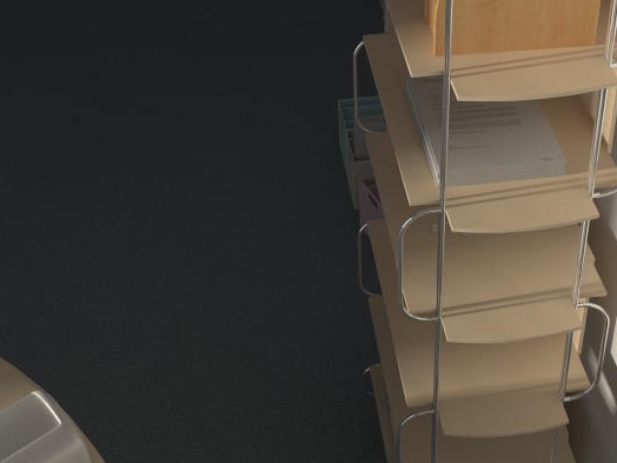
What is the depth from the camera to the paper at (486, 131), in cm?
183.9
